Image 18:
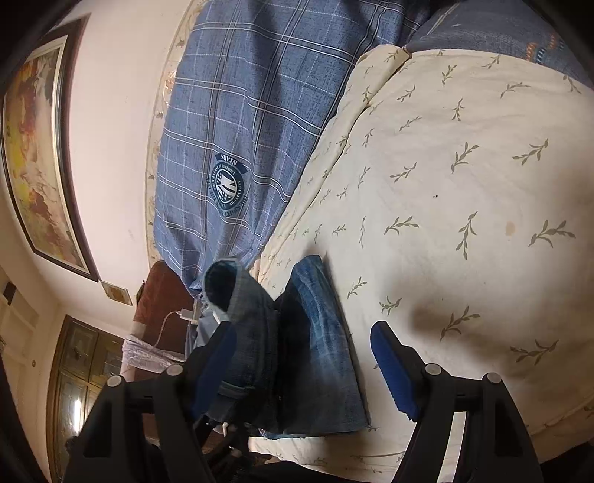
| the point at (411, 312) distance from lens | 5.3 in |
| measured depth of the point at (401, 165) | 6.6 in |
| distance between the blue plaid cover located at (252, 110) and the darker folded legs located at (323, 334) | 17.1 in |
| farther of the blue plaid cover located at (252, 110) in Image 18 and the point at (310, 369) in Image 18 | the blue plaid cover located at (252, 110) in Image 18 |
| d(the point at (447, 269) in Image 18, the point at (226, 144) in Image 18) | 20.7 in |
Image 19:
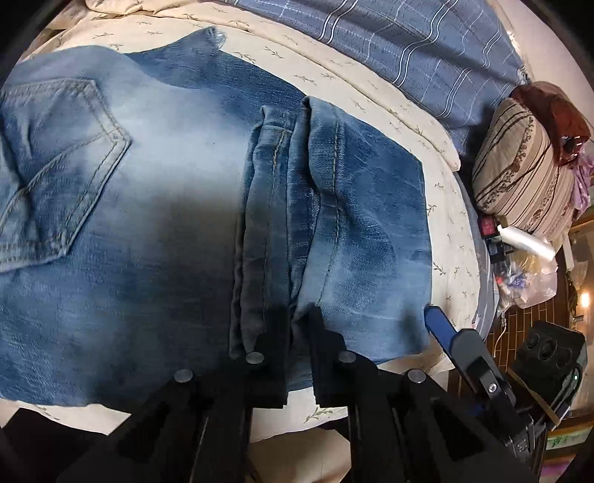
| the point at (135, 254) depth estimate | 3.4 in |
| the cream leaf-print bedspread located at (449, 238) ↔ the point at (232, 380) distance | 12.5 in |
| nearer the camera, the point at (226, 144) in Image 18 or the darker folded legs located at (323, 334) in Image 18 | the darker folded legs located at (323, 334) in Image 18 |
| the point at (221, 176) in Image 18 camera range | 20.7 in |
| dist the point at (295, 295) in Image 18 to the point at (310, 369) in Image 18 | 3.4 in |
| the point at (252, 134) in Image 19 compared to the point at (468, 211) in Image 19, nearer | the point at (252, 134) in Image 19 |
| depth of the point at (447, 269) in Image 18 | 4.6 in |
